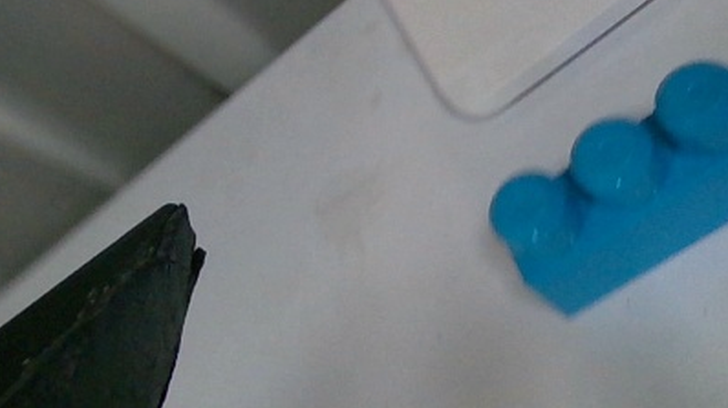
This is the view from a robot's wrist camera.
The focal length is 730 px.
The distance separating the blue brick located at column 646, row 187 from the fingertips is 147 mm.
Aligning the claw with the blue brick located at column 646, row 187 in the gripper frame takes 64 mm to the right and 75 mm down.
